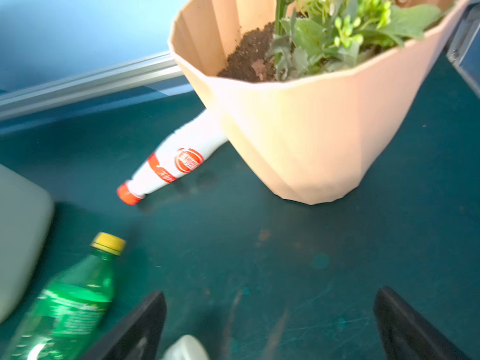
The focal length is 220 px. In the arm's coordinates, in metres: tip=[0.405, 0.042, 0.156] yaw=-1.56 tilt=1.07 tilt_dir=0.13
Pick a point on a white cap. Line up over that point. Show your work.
White cap: at (186, 357)
Going straight down, the gripper lands at: (294, 316)
Gap right in the picture ≈ -0.089 m
Gap up in the picture ≈ -0.028 m
Picture right, in the arm's axes = (cos(yaw), sin(yaw)) = (cos(-1.56), sin(-1.56)) = (0.011, -1.000)
Picture up, in the arm's axes = (-sin(yaw), cos(yaw)) = (1.000, 0.011)
Move = gap right × picture right + gap up × picture up = -0.089 × (0.011, -1.000) + (-0.028) × (1.000, 0.011) = (-0.029, 0.089) m
Goal = tip + move = (0.405, 0.042) + (-0.029, 0.089) = (0.376, 0.131) m
Length of the move = √((-0.029)² + 0.089²) = 0.094 m
Lined up before the move (within 0.02 m)? 0.094 ≥ 0.02, so no
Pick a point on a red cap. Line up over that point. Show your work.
Red cap: at (125, 194)
Going straight down, the gripper lands at: (294, 316)
Gap right in the picture ≈ -0.225 m
Gap up in the picture ≈ 0.143 m
Picture right, in the arm's axes = (cos(yaw), sin(yaw)) = (cos(-1.56), sin(-1.56)) = (0.011, -1.000)
Picture up, in the arm's axes = (-sin(yaw), cos(yaw)) = (1.000, 0.011)
Move = gap right × picture right + gap up × picture up = -0.225 × (0.011, -1.000) + 0.143 × (1.000, 0.011) = (0.141, 0.227) m
Goal = tip + move = (0.405, 0.042) + (0.141, 0.227) = (0.546, 0.269) m
Length of the move = √(0.141² + 0.227²) = 0.267 m
Lined up before the move (within 0.02 m)? 0.267 ≥ 0.02, so no
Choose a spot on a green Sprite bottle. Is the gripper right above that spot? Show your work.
Green Sprite bottle: at (54, 331)
Going straight down, the gripper lands at: (294, 316)
Gap right in the picture ≈ -0.226 m
Gap up in the picture ≈ -0.010 m
Picture right, in the arm's axes = (cos(yaw), sin(yaw)) = (cos(-1.56), sin(-1.56)) = (0.011, -1.000)
Picture up, in the arm's axes = (-sin(yaw), cos(yaw)) = (1.000, 0.011)
Move = gap right × picture right + gap up × picture up = -0.226 × (0.011, -1.000) + (-0.010) × (1.000, 0.011) = (-0.012, 0.226) m
Goal = tip + move = (0.405, 0.042) + (-0.012, 0.226) = (0.393, 0.268) m
Length of the move = √((-0.012)² + 0.226²) = 0.226 m
Lined up (within 0.02 m)? 0.226 ≥ 0.02, so no
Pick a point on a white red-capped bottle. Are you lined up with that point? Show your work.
White red-capped bottle: at (188, 147)
Going straight down, the gripper lands at: (294, 316)
Gap right in the picture ≈ -0.122 m
Gap up in the picture ≈ 0.186 m
Picture right, in the arm's axes = (cos(yaw), sin(yaw)) = (cos(-1.56), sin(-1.56)) = (0.011, -1.000)
Picture up, in the arm's axes = (-sin(yaw), cos(yaw)) = (1.000, 0.011)
Move = gap right × picture right + gap up × picture up = -0.122 × (0.011, -1.000) + 0.186 × (1.000, 0.011) = (0.185, 0.124) m
Goal = tip + move = (0.405, 0.042) + (0.185, 0.124) = (0.590, 0.166) m
Length of the move = √(0.185² + 0.124²) = 0.223 m
Lined up (within 0.02 m)? 0.223 ≥ 0.02, so no
